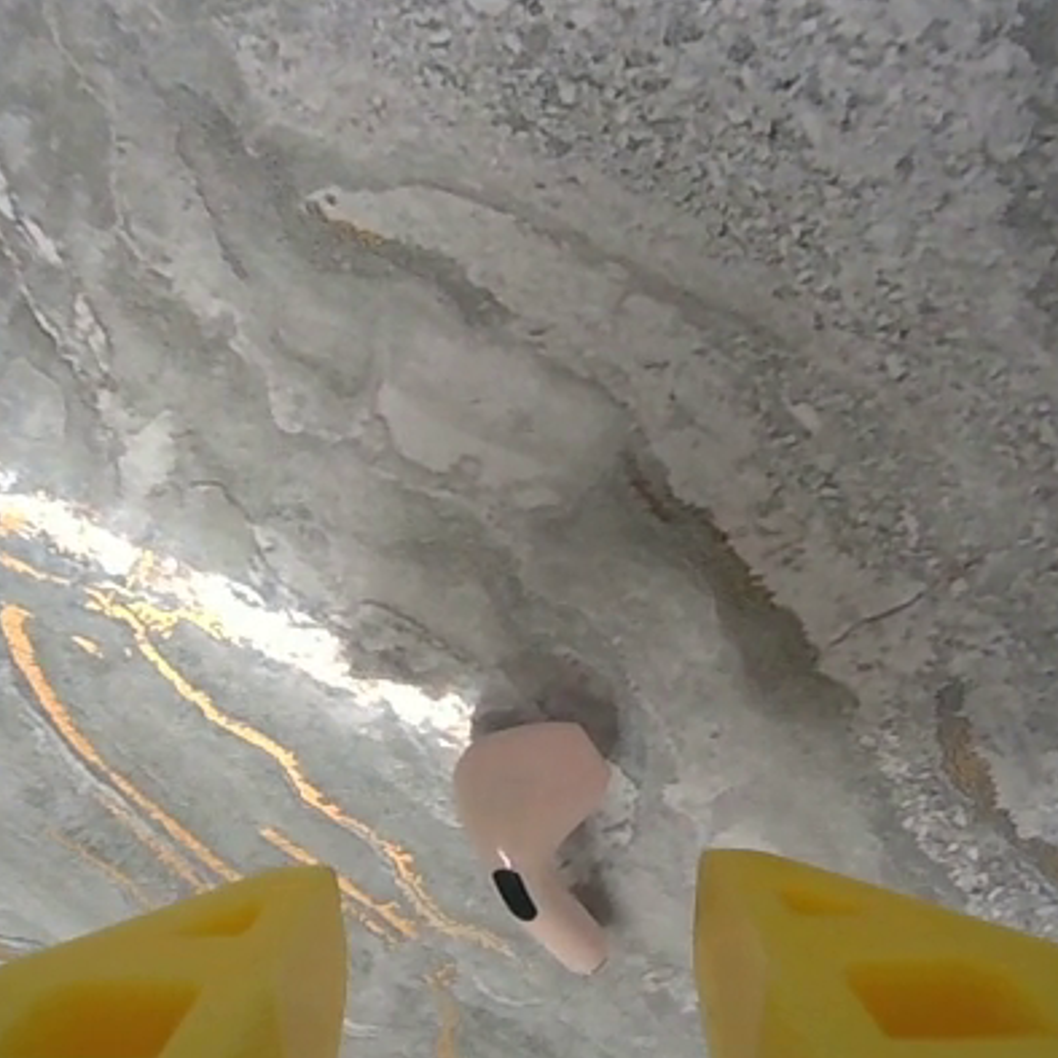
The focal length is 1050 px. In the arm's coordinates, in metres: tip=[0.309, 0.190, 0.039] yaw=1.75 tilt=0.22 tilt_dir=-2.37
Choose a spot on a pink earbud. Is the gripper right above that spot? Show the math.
Pink earbud: at (530, 782)
Where the gripper would land: (536, 809)
Offset right in the image ≈ -0.001 m
Offset up in the image ≈ 0.002 m
Image right, in the arm's axes = (cos(yaw), sin(yaw)) = (cos(1.75), sin(1.75)) = (-0.178, 0.984)
Image up, in the arm's axes = (-sin(yaw), cos(yaw)) = (-0.984, -0.178)
Move = offset right × image right + offset up × image up = -0.001 × (-0.178, 0.984) + 0.002 × (-0.984, -0.178) = (-0.002, -0.001) m
Target = tip + move = (0.309, 0.190) + (-0.002, -0.001) = (0.307, 0.189) m
Length of the move = √((-0.002)² + (-0.001)²) = 0.002 m
Lined up (within 0.02 m)? 0.002 < 0.02, so yes
